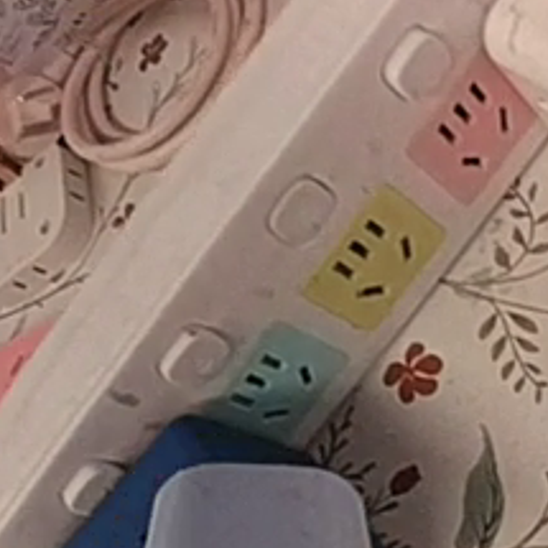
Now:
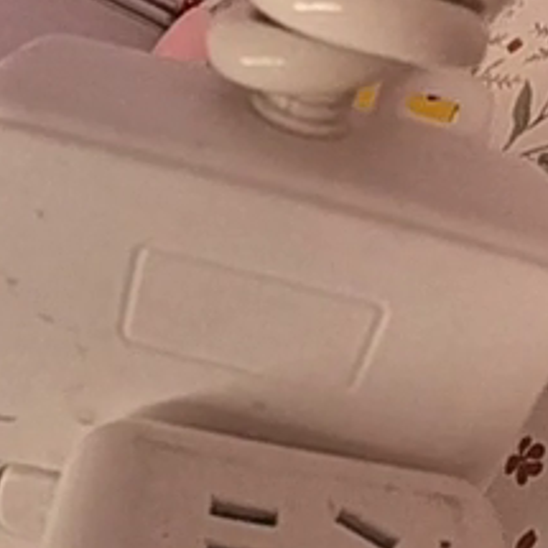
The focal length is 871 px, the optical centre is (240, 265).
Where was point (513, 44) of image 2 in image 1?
out of view
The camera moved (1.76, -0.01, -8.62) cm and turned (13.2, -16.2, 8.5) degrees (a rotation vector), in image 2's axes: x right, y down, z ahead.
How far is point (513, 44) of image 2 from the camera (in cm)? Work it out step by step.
Same point in image 1: out of view, so can't triangulate
Depth: about 37.5 cm
